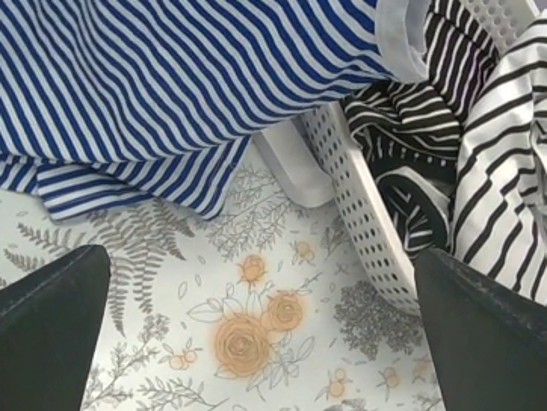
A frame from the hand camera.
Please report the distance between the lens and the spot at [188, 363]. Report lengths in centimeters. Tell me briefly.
Approximately 40.4 cm.
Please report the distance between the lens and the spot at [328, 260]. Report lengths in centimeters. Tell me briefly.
Approximately 46.6 cm.
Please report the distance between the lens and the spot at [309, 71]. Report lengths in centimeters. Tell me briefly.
Approximately 26.2 cm.
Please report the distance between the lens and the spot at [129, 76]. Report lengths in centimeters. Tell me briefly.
Approximately 32.5 cm.
